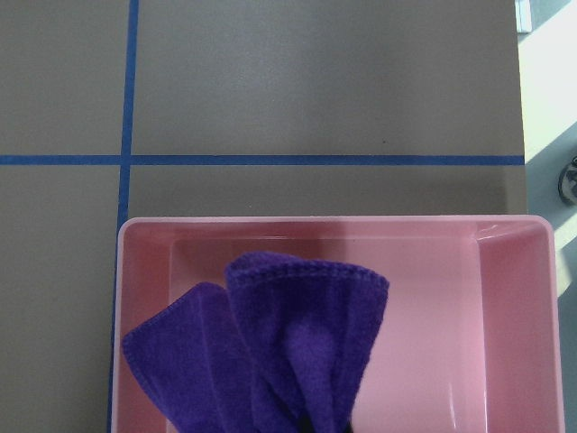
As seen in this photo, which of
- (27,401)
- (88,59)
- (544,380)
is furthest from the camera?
(88,59)

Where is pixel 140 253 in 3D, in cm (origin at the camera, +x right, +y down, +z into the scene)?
(-12.1, 3.1, 33.8)

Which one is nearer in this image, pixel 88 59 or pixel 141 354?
pixel 141 354

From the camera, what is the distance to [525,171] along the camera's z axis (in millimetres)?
421

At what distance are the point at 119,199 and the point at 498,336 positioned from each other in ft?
1.26

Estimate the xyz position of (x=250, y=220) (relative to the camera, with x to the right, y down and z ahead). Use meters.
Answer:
(-0.030, 0.004, 0.314)

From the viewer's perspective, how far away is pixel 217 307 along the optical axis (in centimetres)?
26.8

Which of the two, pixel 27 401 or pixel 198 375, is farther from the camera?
pixel 27 401

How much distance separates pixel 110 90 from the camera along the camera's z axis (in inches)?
17.00

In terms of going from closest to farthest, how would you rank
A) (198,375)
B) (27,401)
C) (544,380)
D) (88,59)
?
(198,375), (544,380), (27,401), (88,59)

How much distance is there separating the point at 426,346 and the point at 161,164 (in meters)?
0.32

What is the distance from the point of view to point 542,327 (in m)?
0.32

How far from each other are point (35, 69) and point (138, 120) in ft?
0.41

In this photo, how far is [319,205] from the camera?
418 millimetres

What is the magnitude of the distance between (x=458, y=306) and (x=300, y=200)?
0.18m

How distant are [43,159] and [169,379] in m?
0.29

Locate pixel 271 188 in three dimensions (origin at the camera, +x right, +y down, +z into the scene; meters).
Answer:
(-0.018, -0.026, 0.420)

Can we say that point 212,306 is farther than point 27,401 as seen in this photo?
No

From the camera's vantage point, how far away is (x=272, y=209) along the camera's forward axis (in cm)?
41.8

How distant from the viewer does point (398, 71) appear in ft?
1.42

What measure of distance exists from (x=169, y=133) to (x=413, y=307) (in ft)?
0.98

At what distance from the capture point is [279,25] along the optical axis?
1.436ft

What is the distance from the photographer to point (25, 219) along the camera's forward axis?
41.8 cm
